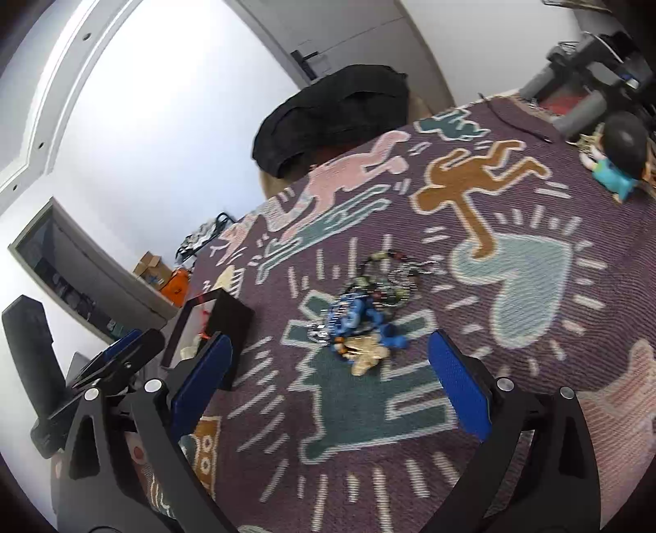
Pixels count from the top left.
Can you tell me which is farther away, the spot at (395, 207) or the spot at (218, 201)? -> spot at (218, 201)
Which is farther away in this picture, the spot at (429, 269) or the spot at (489, 101)? -> spot at (489, 101)
Guess how far the spot at (146, 110) is from the lens. Report lengths in mm. Just the number. -> 1243
How far away from the viewer does the spot at (417, 171) sit? Report lengths in mm. Just the number. -> 325
Depth of the spot at (250, 395) from the viewer? Report lengths in mm. Just the number. -> 237
How far is the spot at (489, 101) away from the spot at (429, 269)? Report lengths in mm. Just the number. -> 380
For the log: distance between the spot at (250, 395) and the spot at (417, 171)? Report lengths in mm. Just the number. -> 354
